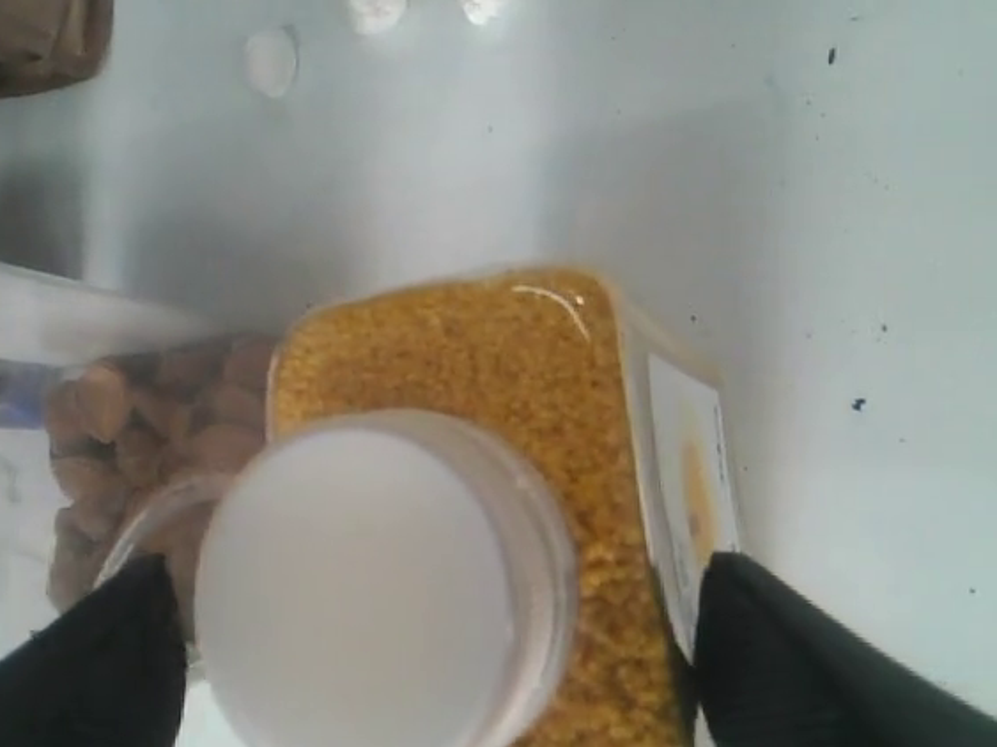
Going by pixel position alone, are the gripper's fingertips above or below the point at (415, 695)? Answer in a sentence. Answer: The gripper's fingertips appear above the point at (415, 695) in the image.
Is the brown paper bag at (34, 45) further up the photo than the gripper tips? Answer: Yes.
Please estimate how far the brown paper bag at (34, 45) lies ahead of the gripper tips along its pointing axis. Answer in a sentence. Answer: To be level with the brown paper bag at (34, 45), the gripper must still advance 25.9 cm.
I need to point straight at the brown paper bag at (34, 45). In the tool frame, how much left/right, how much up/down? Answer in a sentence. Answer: The in-plane displacement from the gripper axis to the brown paper bag at (34, 45) amounts to 15.2 cm to the left and 7.6 cm up.
